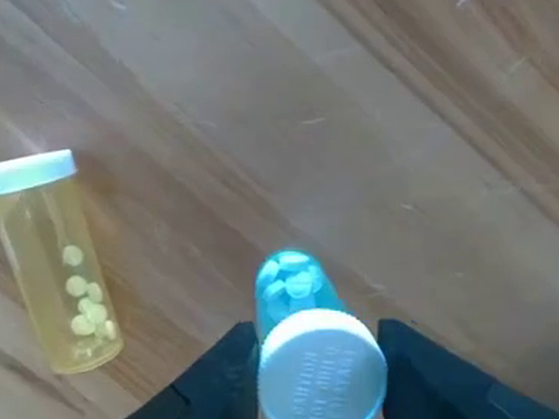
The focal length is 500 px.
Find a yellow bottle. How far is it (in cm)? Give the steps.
Position in the image: (60, 264)
Edges: (19, 159), (75, 372)
Size in the image = √((75 - 19)² + (372 - 159)²) = 220 px
Real size ≈ 7.0 cm
Distance = focal length × real size / size in the image = 500 × 7.0 / 220 = 15.9 cm
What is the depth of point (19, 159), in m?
0.153
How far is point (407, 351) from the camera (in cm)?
8.8
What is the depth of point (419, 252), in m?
0.159
